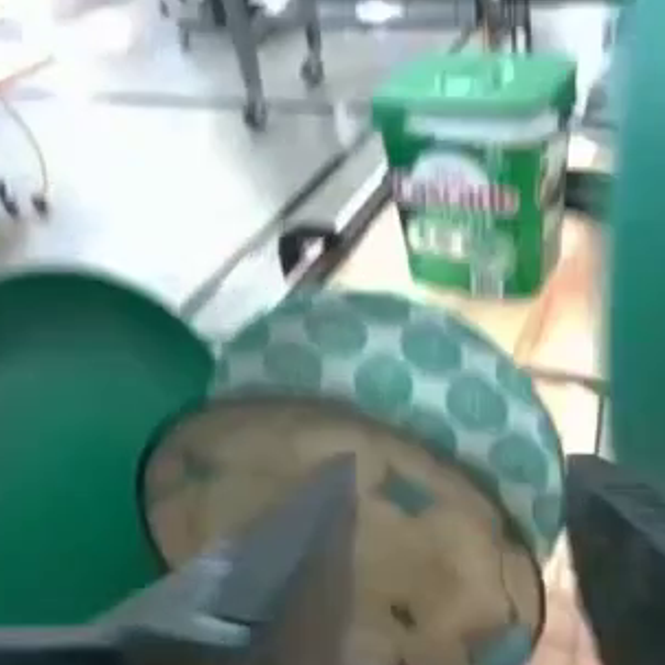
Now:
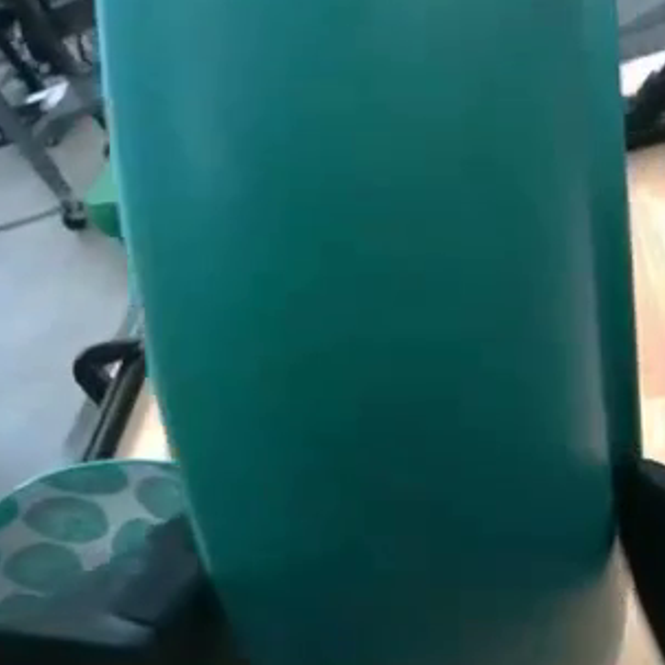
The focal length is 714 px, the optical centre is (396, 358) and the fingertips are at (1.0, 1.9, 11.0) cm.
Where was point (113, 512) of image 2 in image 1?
[374, 339]
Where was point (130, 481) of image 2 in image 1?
[407, 322]
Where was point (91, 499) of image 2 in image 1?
[366, 323]
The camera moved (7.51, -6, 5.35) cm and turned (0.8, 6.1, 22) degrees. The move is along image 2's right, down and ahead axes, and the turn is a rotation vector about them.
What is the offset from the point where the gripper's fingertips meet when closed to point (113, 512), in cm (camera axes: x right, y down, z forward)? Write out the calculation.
In image 1: (374, 339)
Lens distortion: small
With the camera's turn undone = (374, 339) rotated by (-0.8, -6.1, -22) degrees = (296, 373)
Disparity in x = 296 − 113 = 183 px
Pixels from centre = 296 − 396 = -100 px
Depth = (focal length × move right − pixels from centre × move ahead) / disparity = (714 × 7.51 − (-100) × 5.35) / 183 = (5362.14 − (-535)) / 183 = 5897.14 / 183 = 32.2 cm
Right of the camera = (x − centre x) × depth / focal length = (113 − 396) × 32.2 / 714 = -12.8 cm
Down from the camera = (y − centre y) × depth / focal length = (512 − 358) × 32.2 / 714 = 6.9 cm
Offset = (right, down, depth) − fingertips = (-12.8, 6.9, 32.2) − (1.0, 1.9, 11.0) = (-13.8, 5.0, 21.2) cm
Between the fingers? no
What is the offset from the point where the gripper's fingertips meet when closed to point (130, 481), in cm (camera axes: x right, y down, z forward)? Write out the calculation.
In image 1: (407, 322)
Lens distortion: small
With the camera's turn undone = (407, 322) rotated by (-0.8, -6.1, -22) degrees = (320, 345)
Disparity in x = 320 − 130 = 190 px
Pixels from centre = 320 − 396 = -76 px
Depth = (focal length × move right − pixels from centre × move ahead) / disparity = (714 × 7.51 − (-76) × 5.35) / 190 = (5362.14 − (-406.6)) / 190 = 5768.74 / 190 = 30.4 cm
Right of the camera = (x − centre x) × depth / focal length = (130 − 396) × 30.4 / 714 = -11.3 cm
Down from the camera = (y − centre y) × depth / focal length = (481 − 358) × 30.4 / 714 = 5.2 cm
Offset = (right, down, depth) − fingertips = (-11.3, 5.2, 30.4) − (1.0, 1.9, 11.0) = (-12.3, 3.3, 19.4) cm
Between the fingers? no
